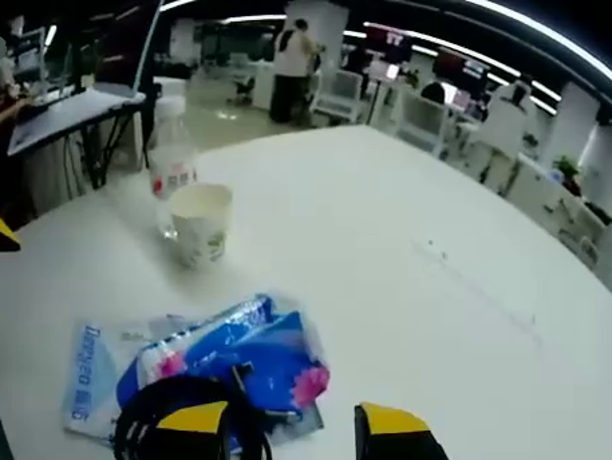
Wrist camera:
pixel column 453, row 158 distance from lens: 100 inches
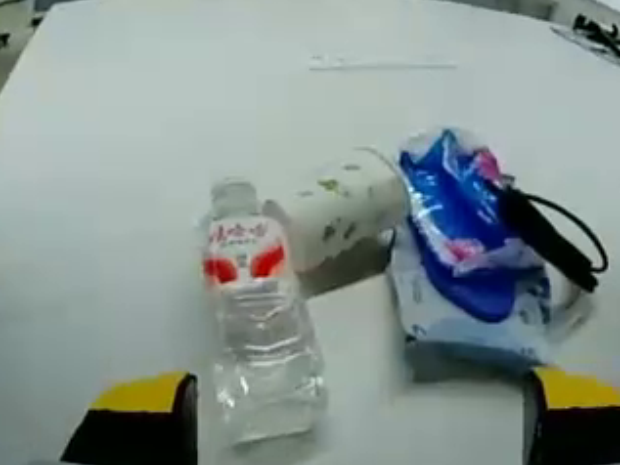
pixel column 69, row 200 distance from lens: 12 inches
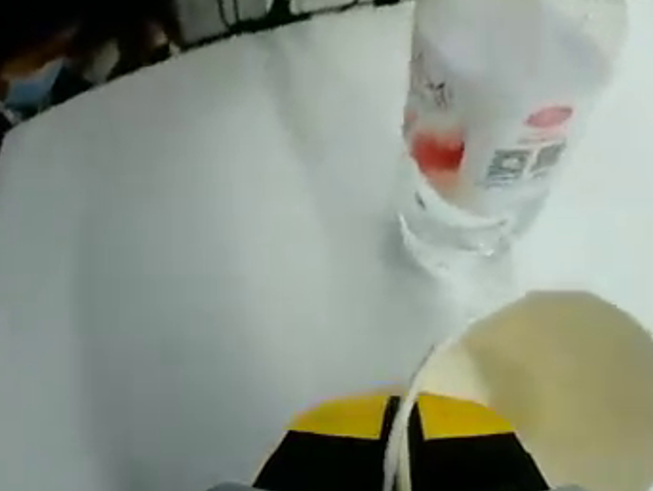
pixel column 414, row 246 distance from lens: 7 inches
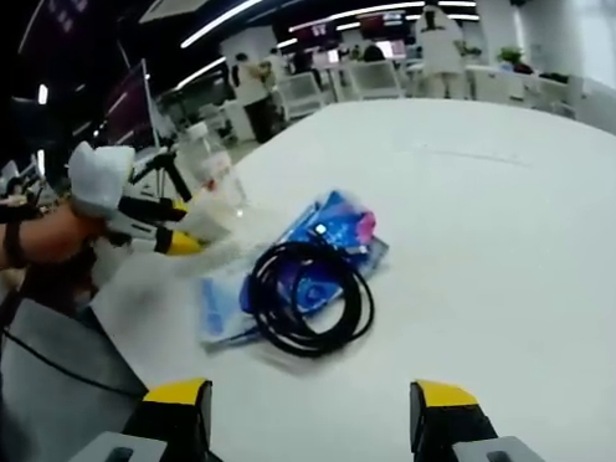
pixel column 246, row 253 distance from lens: 14 inches
